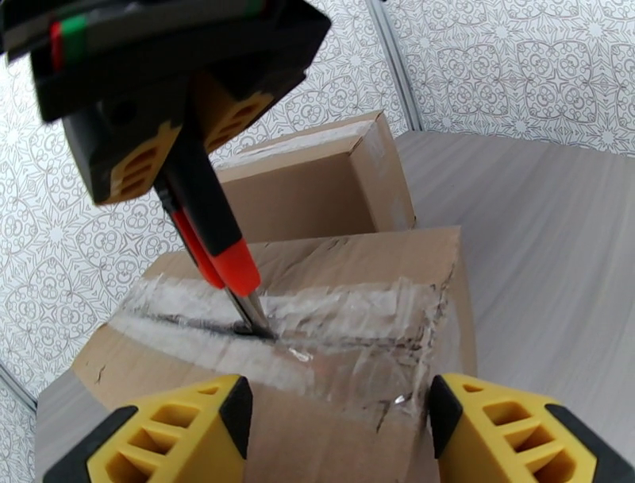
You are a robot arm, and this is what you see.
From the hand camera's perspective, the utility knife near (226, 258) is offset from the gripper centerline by 0.027 m up.
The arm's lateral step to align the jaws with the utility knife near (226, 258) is 0.039 m to the left.
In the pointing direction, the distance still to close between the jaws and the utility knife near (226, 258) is 0.033 m.
